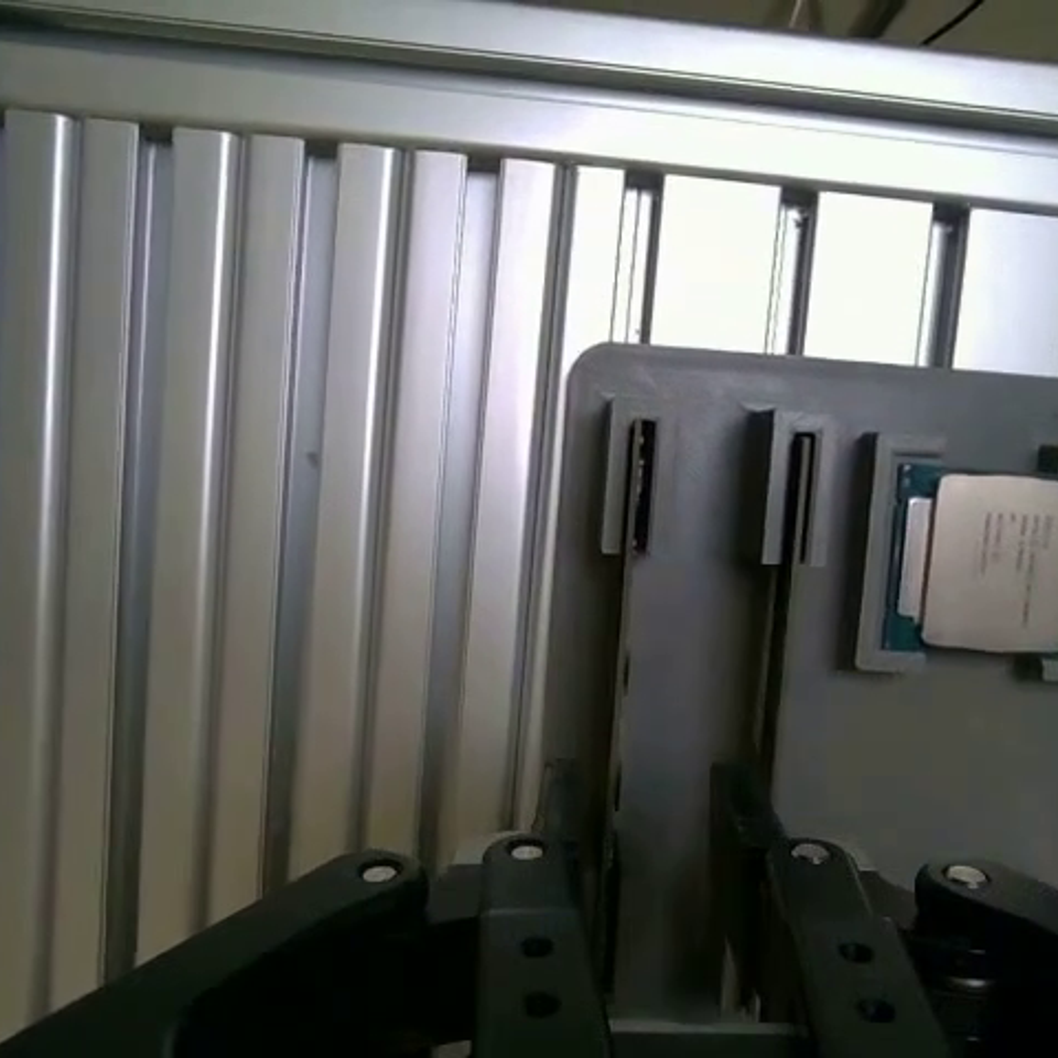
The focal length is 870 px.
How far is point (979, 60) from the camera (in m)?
0.220
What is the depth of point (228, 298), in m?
0.218
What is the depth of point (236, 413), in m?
0.220
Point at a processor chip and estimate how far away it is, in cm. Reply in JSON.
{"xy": [1003, 594], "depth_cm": 20.7}
